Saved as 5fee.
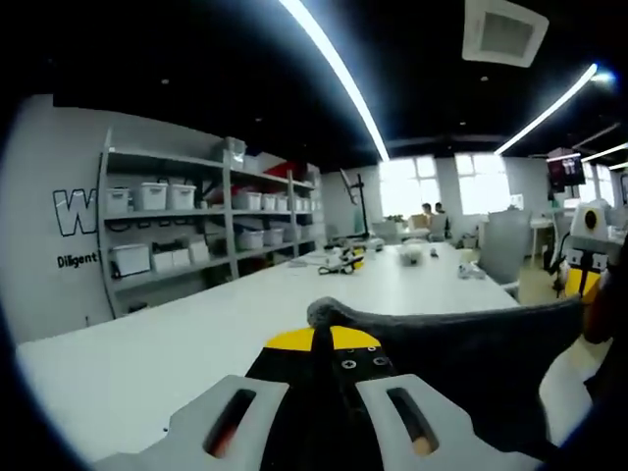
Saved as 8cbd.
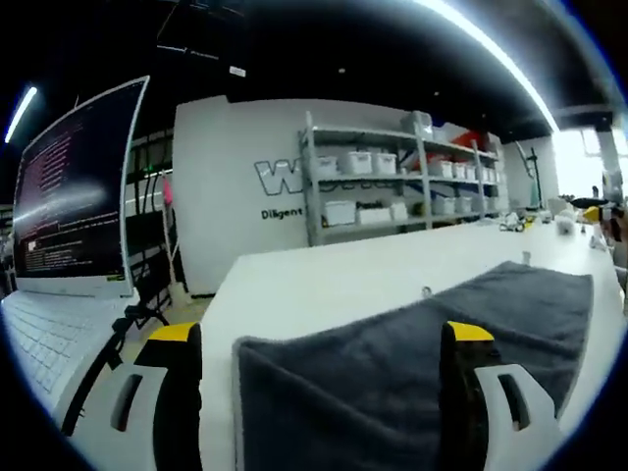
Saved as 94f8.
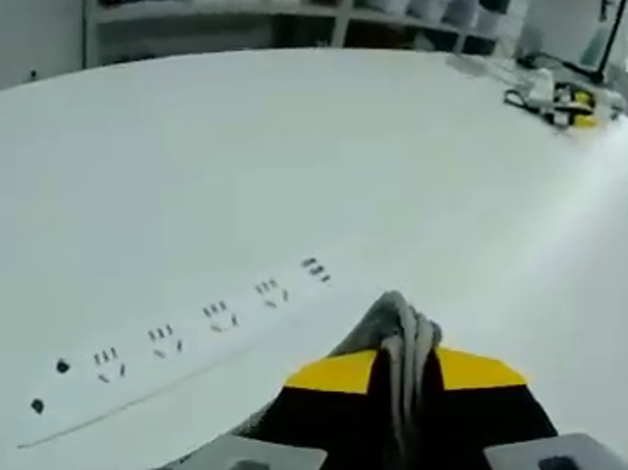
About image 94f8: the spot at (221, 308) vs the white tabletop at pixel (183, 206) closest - the spot at (221, 308)
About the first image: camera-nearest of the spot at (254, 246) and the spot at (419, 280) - the spot at (419, 280)
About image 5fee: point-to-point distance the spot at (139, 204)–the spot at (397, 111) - 13.6 ft
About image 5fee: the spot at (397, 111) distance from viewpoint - 10.5 ft
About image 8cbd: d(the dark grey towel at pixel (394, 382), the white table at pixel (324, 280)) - 1.3 ft
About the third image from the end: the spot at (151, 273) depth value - 4.9 ft
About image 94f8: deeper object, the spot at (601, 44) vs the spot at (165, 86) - the spot at (601, 44)
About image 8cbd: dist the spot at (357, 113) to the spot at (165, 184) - 9.4 ft
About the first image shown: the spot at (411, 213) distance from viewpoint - 17.4 ft
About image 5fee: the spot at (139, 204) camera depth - 4.4 ft
